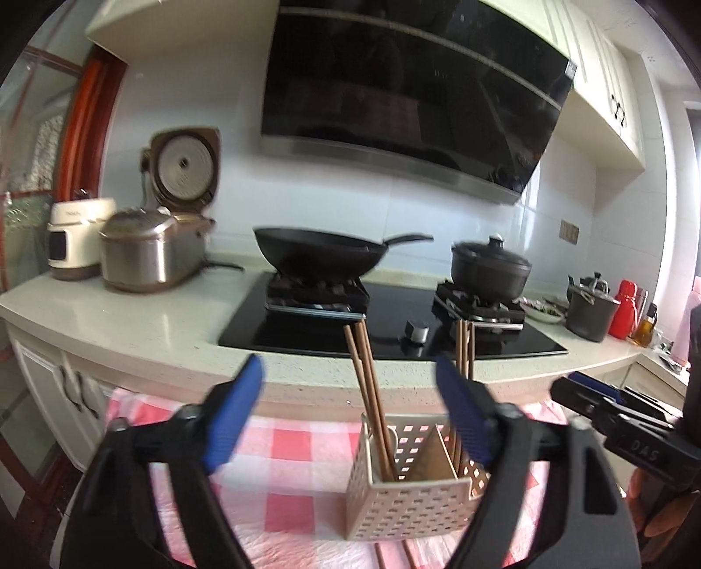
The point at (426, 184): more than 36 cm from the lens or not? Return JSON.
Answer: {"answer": true}
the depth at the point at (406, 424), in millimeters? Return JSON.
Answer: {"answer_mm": 235}
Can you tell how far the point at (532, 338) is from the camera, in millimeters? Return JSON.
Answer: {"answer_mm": 588}
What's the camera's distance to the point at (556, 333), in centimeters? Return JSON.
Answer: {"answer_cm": 67}
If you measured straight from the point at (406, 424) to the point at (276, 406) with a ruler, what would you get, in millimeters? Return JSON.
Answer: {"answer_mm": 217}
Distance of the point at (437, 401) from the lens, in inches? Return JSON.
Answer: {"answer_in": 15}
